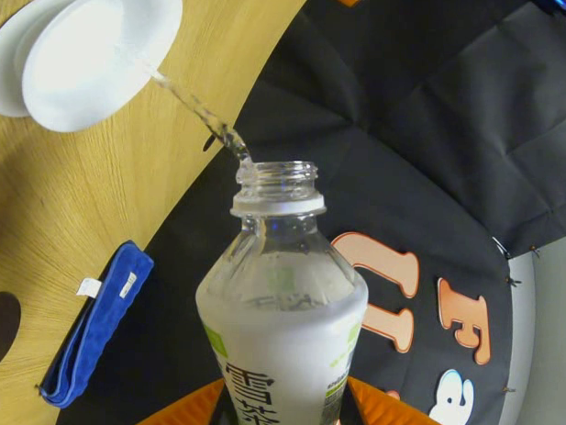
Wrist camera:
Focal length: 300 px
distance from camera to pixel [298, 72] (inches)	28.5
depth order pixel [268, 92] vs pixel [221, 158] - farther	pixel [268, 92]
camera depth of pixel [460, 85] (inches)	27.6
pixel [169, 414] z distance from camera (inches)	3.1
distance camera to pixel [249, 207] (inches)	3.3
